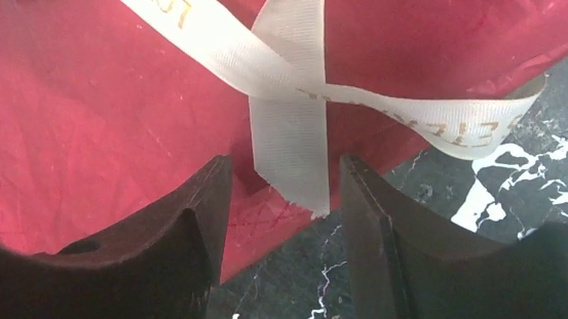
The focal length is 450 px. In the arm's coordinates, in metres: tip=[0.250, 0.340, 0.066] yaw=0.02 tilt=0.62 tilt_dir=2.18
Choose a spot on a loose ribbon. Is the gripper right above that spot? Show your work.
Loose ribbon: pixel (290, 149)
Spot straight below the gripper: (272, 154)
Error right in the image ≈ 0.007 m
Error up in the image ≈ 0.003 m
Image right, in the arm's axes = (cos(yaw), sin(yaw)) = (cos(0.02), sin(0.02)) = (1.000, 0.020)
Image up, in the arm's axes = (-sin(yaw), cos(yaw)) = (-0.020, 1.000)
Move = error right × image right + error up × image up = 0.007 × (1.000, 0.020) + 0.003 × (-0.020, 1.000) = (0.007, 0.003) m
Target = tip + move = (0.250, 0.340) + (0.007, 0.003) = (0.257, 0.343) m
Distance to move = √(0.007² + 0.003²) = 0.008 m
Lined up (within 0.02 m)? 0.008 < 0.02, so yes
